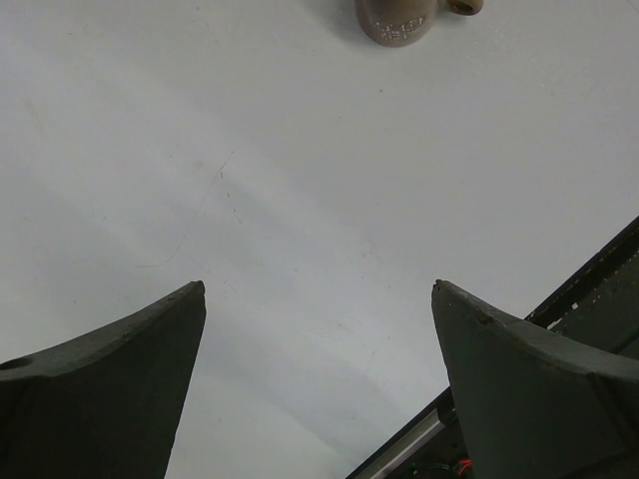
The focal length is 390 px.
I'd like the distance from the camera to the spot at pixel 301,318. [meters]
Roughly 0.40 m from the viewpoint.
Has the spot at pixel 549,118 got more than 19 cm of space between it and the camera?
yes
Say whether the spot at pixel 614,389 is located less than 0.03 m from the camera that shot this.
no
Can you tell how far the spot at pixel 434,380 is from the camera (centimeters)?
Its depth is about 39 cm.
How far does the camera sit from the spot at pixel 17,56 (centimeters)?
I'd say 36 cm.
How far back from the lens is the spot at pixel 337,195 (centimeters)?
Looks like 36 cm.
